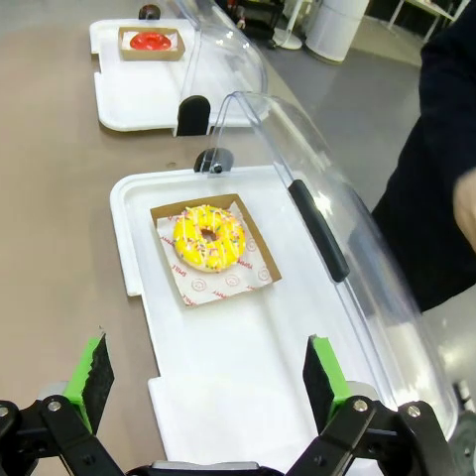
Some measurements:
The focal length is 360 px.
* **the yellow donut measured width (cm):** 9
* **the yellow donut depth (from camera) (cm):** 44
